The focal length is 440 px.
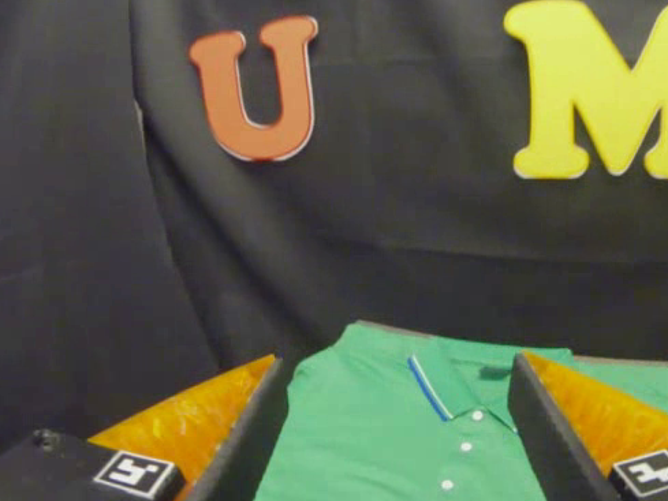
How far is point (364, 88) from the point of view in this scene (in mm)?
725

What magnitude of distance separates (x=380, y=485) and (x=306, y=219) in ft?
2.28

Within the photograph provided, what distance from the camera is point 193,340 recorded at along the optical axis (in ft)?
3.67

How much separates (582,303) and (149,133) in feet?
3.43

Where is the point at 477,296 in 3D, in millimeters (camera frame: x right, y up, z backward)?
(277, -110, -830)

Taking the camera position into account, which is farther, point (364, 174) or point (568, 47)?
point (364, 174)

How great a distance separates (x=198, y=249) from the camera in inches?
42.78

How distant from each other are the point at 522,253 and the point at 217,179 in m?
0.66

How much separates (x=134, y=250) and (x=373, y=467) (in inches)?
33.57

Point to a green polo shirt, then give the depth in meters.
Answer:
[407,479], 0.289 meters

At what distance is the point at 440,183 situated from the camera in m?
0.74

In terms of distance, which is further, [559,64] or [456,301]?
[456,301]

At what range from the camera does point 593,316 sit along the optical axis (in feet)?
2.44

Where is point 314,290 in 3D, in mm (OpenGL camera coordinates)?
(-45, -104, -1005)

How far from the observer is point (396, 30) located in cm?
64.9

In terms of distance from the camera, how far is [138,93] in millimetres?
915

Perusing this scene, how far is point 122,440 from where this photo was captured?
0.09 metres

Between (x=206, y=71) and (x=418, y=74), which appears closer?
(x=418, y=74)
